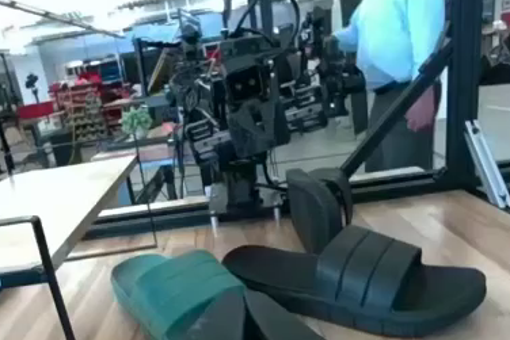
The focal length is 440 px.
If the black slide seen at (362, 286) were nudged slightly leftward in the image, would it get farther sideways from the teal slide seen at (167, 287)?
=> No.
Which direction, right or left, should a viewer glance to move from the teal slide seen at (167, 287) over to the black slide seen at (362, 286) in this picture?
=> Right.
